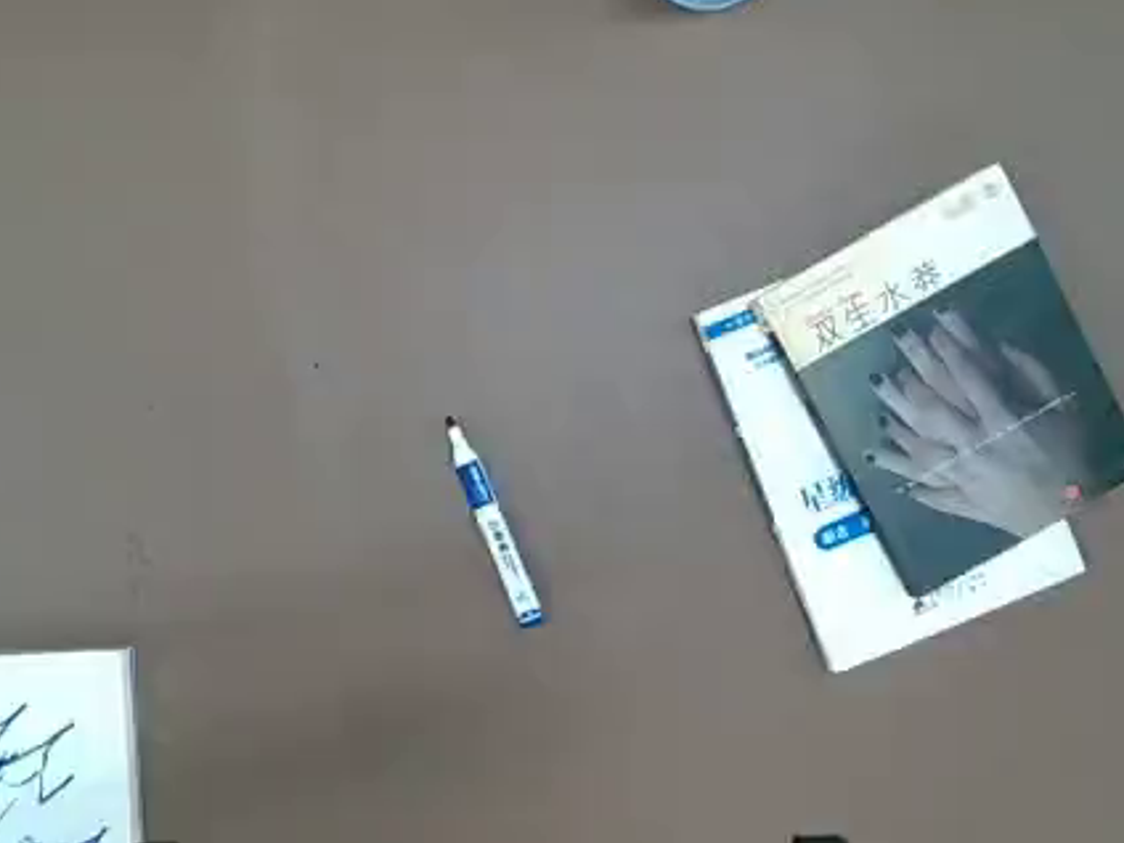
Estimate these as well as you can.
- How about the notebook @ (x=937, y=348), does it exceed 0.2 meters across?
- Nope.
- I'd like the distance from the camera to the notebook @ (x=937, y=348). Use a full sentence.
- Along the camera's viewing axis, the notebook @ (x=937, y=348) is 0.611 meters out.
